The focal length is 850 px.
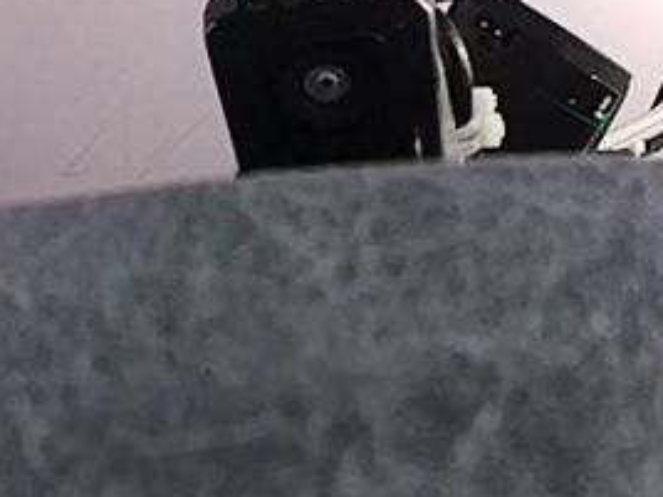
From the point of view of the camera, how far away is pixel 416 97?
0.465 feet

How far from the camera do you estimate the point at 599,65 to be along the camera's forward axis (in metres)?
0.222

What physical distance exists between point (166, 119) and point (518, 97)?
0.532m

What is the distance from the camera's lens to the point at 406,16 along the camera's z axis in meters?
0.131

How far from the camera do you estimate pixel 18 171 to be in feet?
2.371

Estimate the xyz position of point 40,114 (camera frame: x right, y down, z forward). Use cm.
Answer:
(-25.4, -12.1, 71.4)

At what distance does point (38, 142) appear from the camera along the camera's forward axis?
0.719 metres

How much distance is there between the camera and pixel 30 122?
715 mm

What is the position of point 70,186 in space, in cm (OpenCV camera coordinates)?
(-23.0, -5.7, 72.7)

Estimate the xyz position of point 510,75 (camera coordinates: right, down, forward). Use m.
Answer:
(0.048, -0.048, 0.226)

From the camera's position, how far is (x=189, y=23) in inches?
27.60

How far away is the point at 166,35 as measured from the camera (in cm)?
70.4

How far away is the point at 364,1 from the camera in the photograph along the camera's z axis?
12.9 cm
